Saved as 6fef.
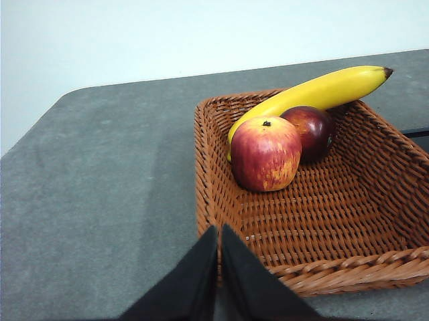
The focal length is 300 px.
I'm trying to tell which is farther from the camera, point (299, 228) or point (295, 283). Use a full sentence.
Of point (299, 228) and point (295, 283), the more distant from the viewpoint is point (299, 228).
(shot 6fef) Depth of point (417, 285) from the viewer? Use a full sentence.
Relative to the camera, point (417, 285) sits at a depth of 225 mm.
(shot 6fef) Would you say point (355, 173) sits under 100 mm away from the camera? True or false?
false
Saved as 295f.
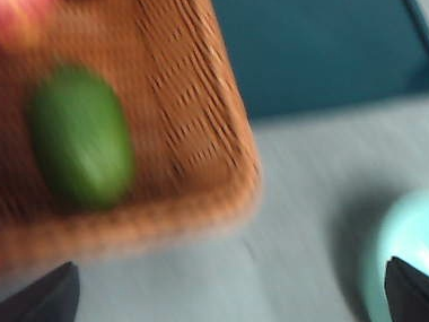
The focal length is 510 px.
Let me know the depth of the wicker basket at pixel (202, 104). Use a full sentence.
Looking through the camera, the wicker basket at pixel (202, 104) is about 321 mm away.
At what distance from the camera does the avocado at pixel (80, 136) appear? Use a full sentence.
Relative to the camera, the avocado at pixel (80, 136) sits at a depth of 273 mm.
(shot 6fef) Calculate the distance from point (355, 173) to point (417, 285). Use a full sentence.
The distance from point (355, 173) to point (417, 285) is 125 mm.
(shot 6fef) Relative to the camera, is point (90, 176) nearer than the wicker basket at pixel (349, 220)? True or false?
false
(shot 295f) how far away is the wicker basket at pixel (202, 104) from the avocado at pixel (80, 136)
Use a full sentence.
The avocado at pixel (80, 136) and the wicker basket at pixel (202, 104) are 82 mm apart.
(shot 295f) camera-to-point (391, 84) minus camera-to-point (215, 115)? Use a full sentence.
Along the viewing axis, point (391, 84) lies beyond point (215, 115) by 134 mm.
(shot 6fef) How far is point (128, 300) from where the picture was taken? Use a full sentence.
From the lens, point (128, 300) is about 233 mm away.
